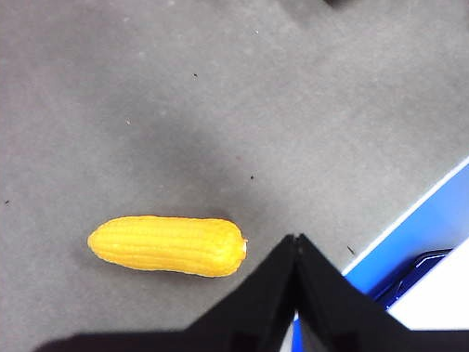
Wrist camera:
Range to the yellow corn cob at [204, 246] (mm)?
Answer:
337
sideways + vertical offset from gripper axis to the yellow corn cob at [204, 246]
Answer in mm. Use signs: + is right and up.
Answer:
(-73, -109)
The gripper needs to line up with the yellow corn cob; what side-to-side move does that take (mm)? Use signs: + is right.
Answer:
-73
